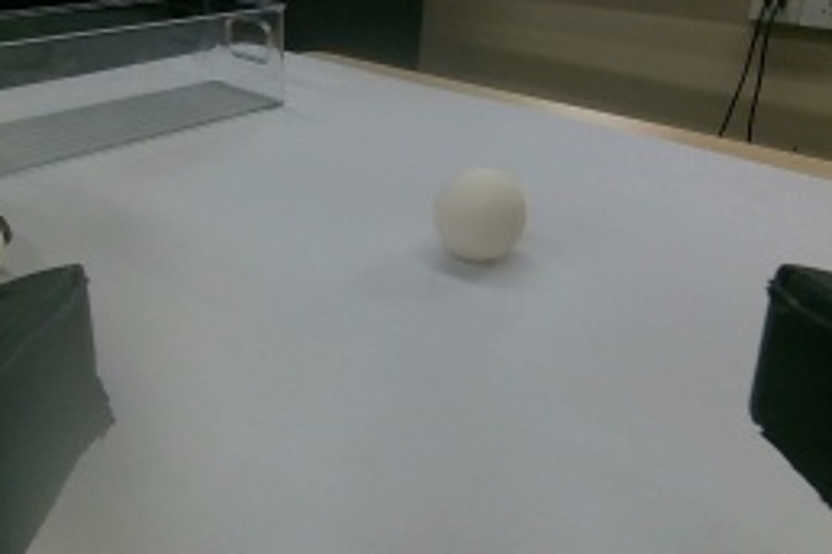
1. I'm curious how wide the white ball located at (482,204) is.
3.6cm
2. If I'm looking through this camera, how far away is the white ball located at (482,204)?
28.8cm
